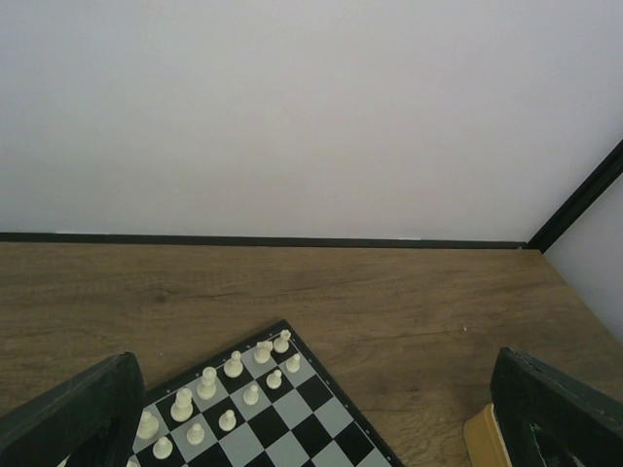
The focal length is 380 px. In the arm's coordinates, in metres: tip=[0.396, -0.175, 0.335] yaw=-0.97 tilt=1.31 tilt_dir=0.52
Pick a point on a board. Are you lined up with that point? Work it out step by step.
Board: pixel (304, 422)
Spot straight below the gripper: below the picture
Error right in the picture ≈ 0.075 m
Error up in the picture ≈ 0.122 m
Picture right, in the arm's axes = (cos(yaw), sin(yaw)) = (cos(-0.97), sin(-0.97)) = (0.565, -0.825)
Picture up, in the arm's axes = (-sin(yaw), cos(yaw)) = (0.825, 0.565)
Move = error right × picture right + error up × picture up = 0.075 × (0.565, -0.825) + 0.122 × (0.825, 0.565) = (0.143, 0.007) m
Goal = tip + move = (0.396, -0.175) + (0.143, 0.007) = (0.539, -0.168) m
Length of the move = √(0.143² + 0.007²) = 0.143 m
Lined up (within 0.02 m)? 0.143 ≥ 0.02, so no
